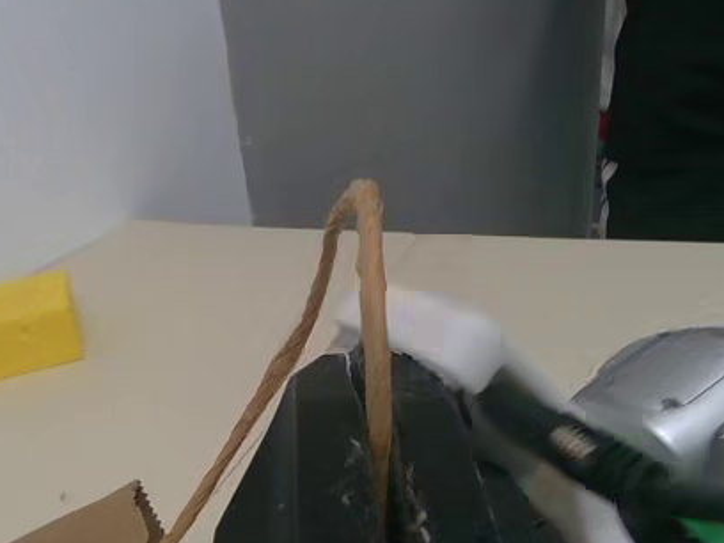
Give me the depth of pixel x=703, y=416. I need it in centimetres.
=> 18.4 cm.
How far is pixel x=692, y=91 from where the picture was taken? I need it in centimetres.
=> 96.4 cm.
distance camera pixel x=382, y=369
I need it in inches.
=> 2.9 in.
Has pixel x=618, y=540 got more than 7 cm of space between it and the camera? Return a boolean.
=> True
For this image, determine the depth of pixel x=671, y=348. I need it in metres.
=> 0.209 m.
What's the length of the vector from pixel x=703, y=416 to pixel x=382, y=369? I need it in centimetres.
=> 14.1 cm.
